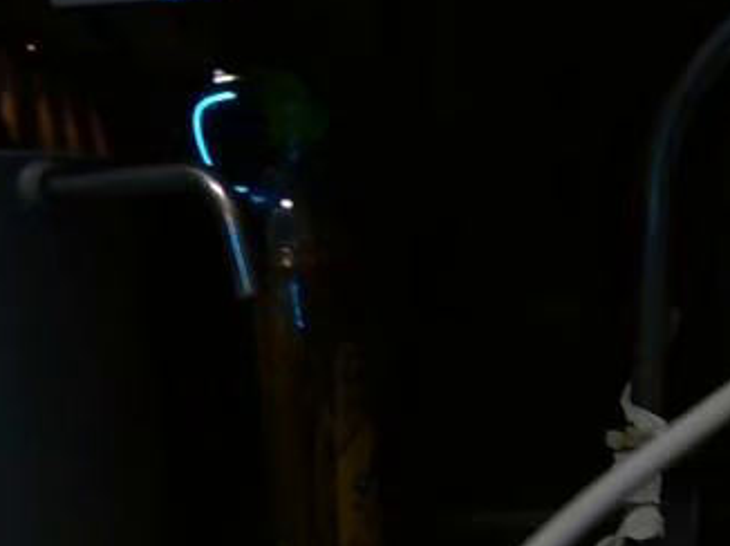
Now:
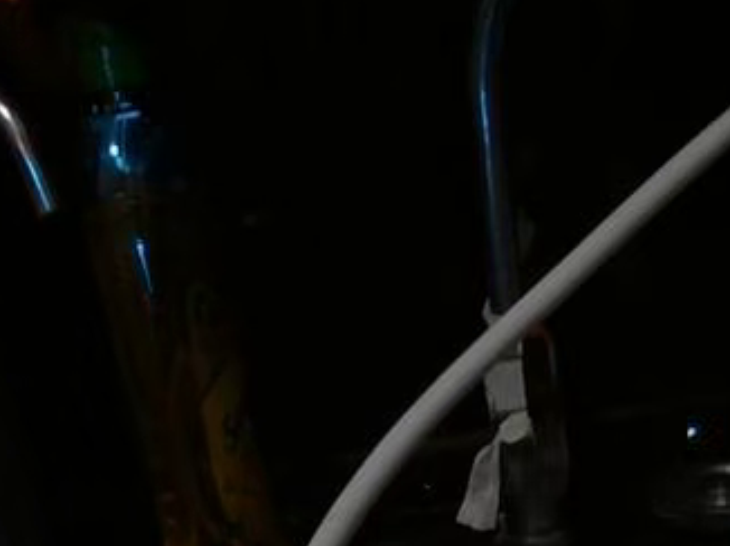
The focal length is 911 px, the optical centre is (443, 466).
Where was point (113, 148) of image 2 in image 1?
[286, 202]
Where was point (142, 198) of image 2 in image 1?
[306, 255]
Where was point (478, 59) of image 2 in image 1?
[658, 156]
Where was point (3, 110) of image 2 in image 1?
[216, 188]
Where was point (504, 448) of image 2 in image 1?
[629, 543]
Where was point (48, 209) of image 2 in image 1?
[247, 291]
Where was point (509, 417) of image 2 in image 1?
[637, 510]
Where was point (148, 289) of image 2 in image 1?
[301, 343]
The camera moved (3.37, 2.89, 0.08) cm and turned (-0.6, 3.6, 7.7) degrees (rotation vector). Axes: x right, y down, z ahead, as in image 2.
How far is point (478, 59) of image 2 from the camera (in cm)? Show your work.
Match in image 1: (658, 156)
Lens distortion: small
With the camera's turn undone = (658, 156) rotated by (0.6, -3.6, -7.7) degrees = (556, 127)
Shift in x = 556 - 478 = 78 px
Pixels from centre = 556 - 443 = 113 px
Depth = (focal length * move right - pixels from centre * move ahead) / shift = (911 * 3.37 - 113 * 0.08) / 78 = (3070.07 - 9.04) / 78 = 3061.03 / 78 = 39.2 cm
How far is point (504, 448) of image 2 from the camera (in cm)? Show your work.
Match in image 1: (629, 543)
Lens distortion: small
With the camera's turn undone = (629, 543) rotated by (0.6, -3.6, -7.7) degrees = (578, 511)
Shift in x = 578 - 504 = 74 px
Pixels from centre = 578 - 443 = 135 px
Depth = (focal length * move right - pixels from centre * move ahead) / shift = (911 * 3.37 - 135 * 0.08) / 74 = (3070.07 - 10.8) / 74 = 3059.27 / 74 = 41.3 cm
